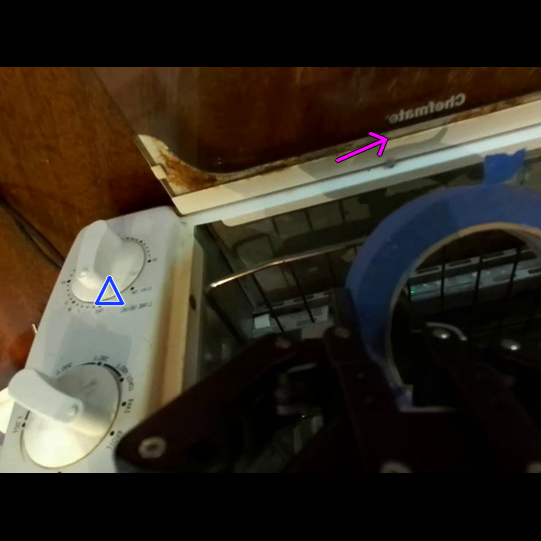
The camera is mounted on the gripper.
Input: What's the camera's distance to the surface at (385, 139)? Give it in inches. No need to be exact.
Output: 9 inches
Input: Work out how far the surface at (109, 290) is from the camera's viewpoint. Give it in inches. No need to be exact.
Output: 9 inches
